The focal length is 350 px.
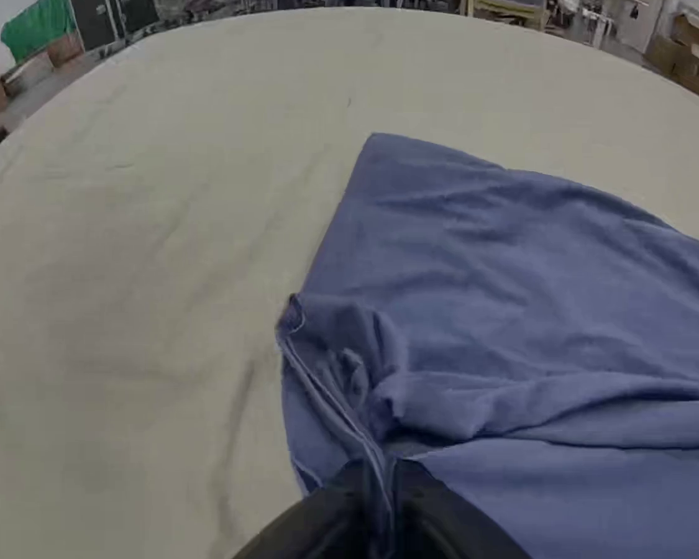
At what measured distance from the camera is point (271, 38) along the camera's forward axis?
0.618 meters

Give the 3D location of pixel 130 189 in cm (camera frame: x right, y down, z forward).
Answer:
(-21.4, -9.1, 29.8)

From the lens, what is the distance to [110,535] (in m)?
0.123

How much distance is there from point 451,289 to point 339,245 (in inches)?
3.00

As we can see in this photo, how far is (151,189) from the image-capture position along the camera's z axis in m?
0.293

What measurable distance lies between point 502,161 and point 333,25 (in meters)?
0.623

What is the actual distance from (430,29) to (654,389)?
30.94 inches

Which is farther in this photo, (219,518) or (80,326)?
(80,326)

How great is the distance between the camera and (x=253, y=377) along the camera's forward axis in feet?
0.588

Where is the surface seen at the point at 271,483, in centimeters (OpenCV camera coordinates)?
(-3.8, 9.4, 14.5)

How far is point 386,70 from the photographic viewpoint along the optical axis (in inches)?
17.37

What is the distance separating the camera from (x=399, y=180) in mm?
262

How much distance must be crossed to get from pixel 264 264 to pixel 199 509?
150mm

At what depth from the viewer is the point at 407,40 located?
564 millimetres

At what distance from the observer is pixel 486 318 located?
18.9 cm

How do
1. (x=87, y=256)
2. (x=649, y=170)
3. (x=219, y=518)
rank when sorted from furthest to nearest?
(x=649, y=170) → (x=87, y=256) → (x=219, y=518)

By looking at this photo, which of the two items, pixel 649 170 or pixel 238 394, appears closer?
pixel 238 394

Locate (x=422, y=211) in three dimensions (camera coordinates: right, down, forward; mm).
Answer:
(51, -49, 243)

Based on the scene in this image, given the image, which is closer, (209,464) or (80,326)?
(209,464)

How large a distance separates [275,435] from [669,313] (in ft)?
0.882

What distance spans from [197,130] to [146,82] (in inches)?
13.31

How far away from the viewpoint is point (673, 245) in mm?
198

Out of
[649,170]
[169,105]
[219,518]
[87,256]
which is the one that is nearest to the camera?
[219,518]
